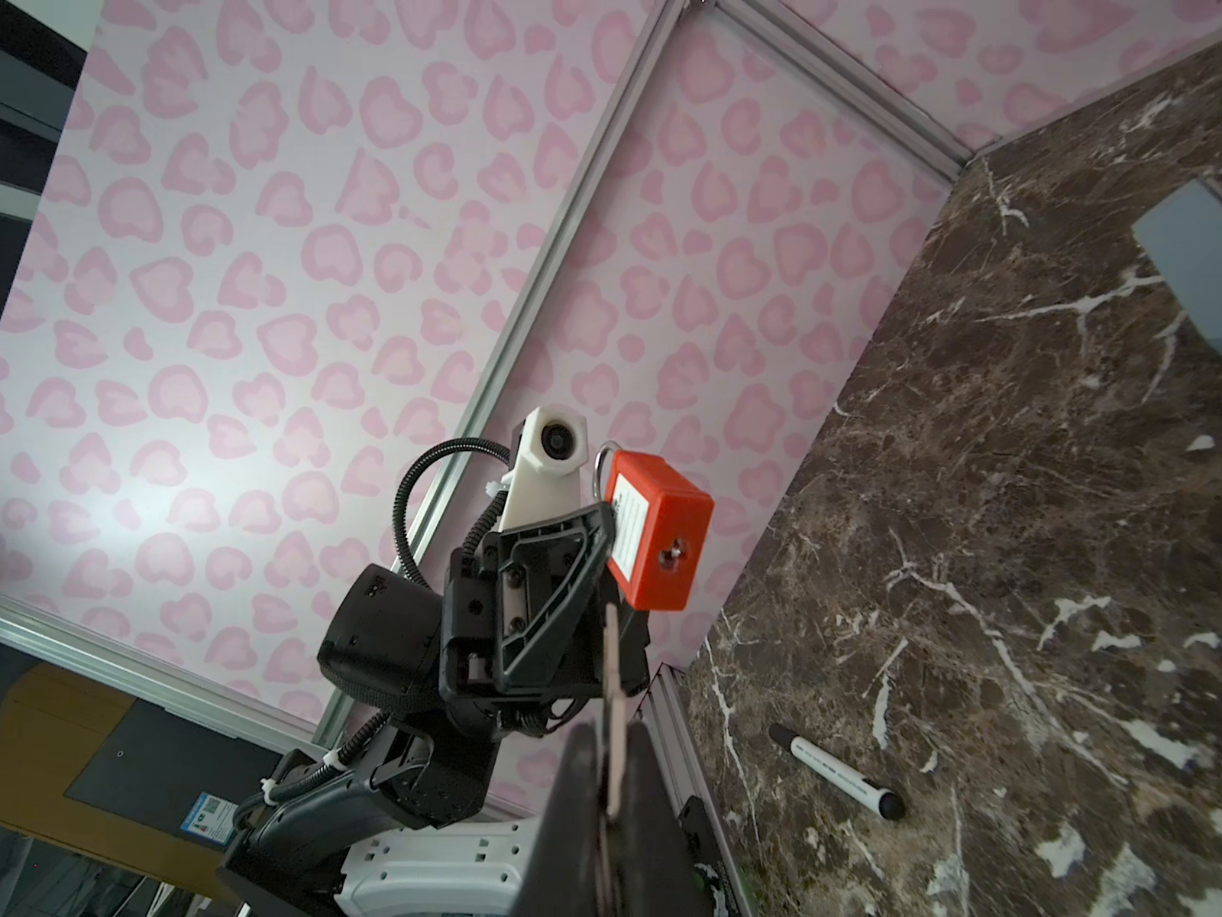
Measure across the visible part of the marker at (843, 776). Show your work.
Real size ≈ 13.0 cm
Endpoints: (768, 731), (905, 814)
Size in pixels = √((905 - 768)² + (814 - 731)²) = 160 px
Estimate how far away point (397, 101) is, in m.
0.606
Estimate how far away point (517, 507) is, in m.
0.280
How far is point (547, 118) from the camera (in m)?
0.620
